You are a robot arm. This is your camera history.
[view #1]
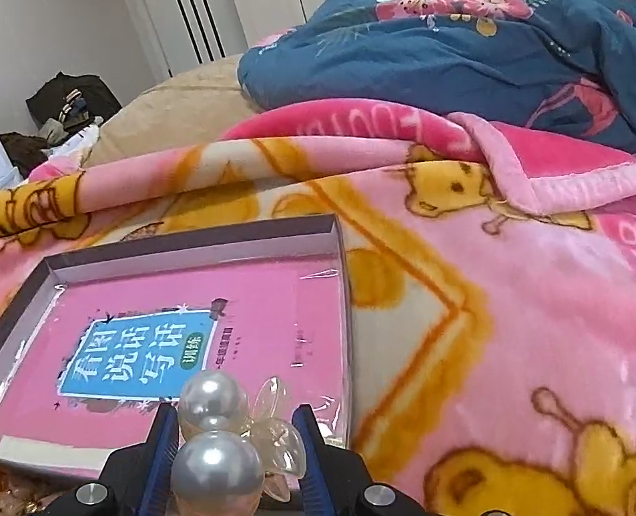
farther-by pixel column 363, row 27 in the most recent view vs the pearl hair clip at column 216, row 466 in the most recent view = 42.4 cm.
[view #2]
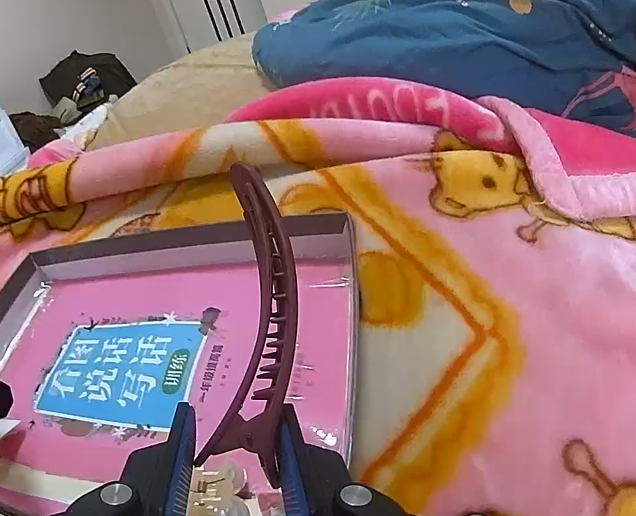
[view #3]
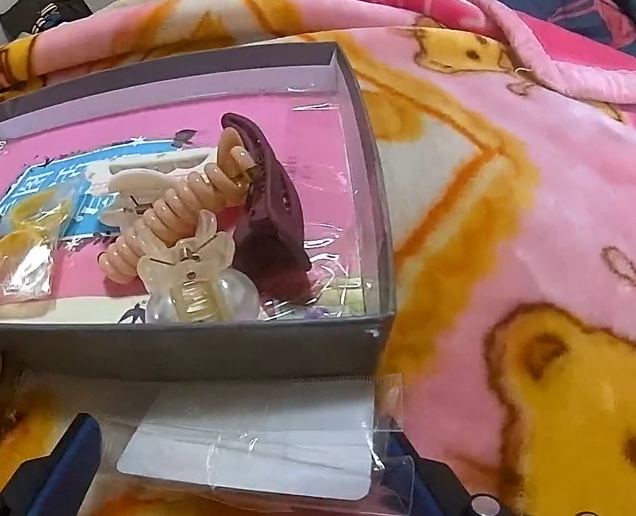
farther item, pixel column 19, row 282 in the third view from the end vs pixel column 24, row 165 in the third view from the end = Pixel column 24, row 165 in the third view from the end.
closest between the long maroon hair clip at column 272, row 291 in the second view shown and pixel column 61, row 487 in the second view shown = The long maroon hair clip at column 272, row 291 in the second view shown.
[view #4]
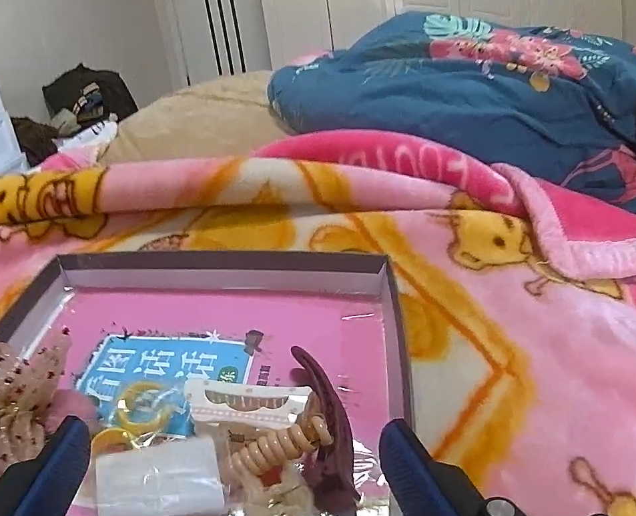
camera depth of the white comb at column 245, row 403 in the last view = 21.5 cm.
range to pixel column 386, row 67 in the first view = 47.6 cm.
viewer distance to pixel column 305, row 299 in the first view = 31.7 cm.
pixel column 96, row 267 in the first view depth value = 36.7 cm.
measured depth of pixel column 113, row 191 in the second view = 41.2 cm.
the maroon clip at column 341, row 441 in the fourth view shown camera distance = 19.4 cm.
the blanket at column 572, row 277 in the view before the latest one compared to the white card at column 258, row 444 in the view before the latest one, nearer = The white card.
